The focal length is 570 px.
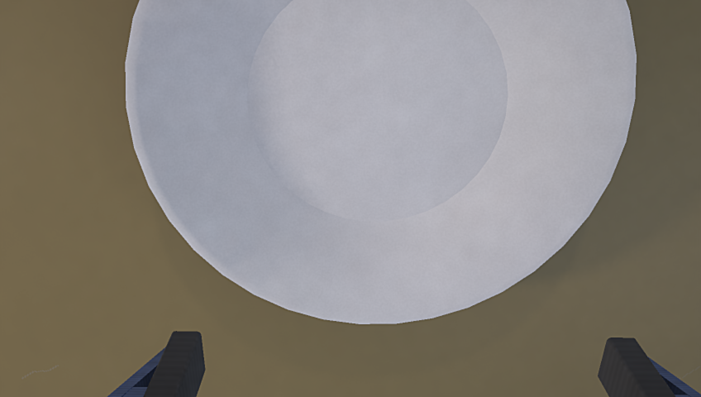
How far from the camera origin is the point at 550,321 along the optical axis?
24.7 cm

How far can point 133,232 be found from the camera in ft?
0.745

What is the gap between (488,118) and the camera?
0.202 meters

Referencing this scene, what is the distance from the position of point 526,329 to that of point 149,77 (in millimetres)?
184

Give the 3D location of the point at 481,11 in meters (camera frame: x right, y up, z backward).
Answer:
(0.043, 0.061, -0.185)

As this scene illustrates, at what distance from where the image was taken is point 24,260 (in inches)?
9.17

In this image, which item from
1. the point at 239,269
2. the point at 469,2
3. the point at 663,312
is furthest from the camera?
the point at 663,312

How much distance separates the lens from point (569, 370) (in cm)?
25.9

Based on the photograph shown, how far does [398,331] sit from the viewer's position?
249 mm

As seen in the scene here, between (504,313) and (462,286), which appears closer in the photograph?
(462,286)

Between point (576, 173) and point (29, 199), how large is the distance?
0.205 m

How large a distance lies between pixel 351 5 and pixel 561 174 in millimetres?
92

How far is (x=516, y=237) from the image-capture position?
0.209 m

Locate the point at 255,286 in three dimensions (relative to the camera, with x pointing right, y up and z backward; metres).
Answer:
(-0.036, -0.033, -0.212)

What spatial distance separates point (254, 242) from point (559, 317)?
0.444 feet

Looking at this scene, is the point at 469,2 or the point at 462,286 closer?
the point at 469,2

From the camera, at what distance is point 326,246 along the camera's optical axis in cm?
21.9
